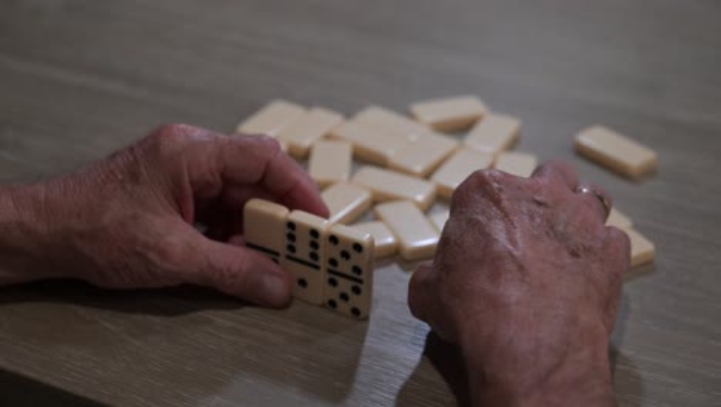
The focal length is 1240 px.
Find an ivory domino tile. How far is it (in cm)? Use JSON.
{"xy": [348, 272], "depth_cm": 63.8}
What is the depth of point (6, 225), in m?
0.64
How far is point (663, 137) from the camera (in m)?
0.82
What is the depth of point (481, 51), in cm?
93.4
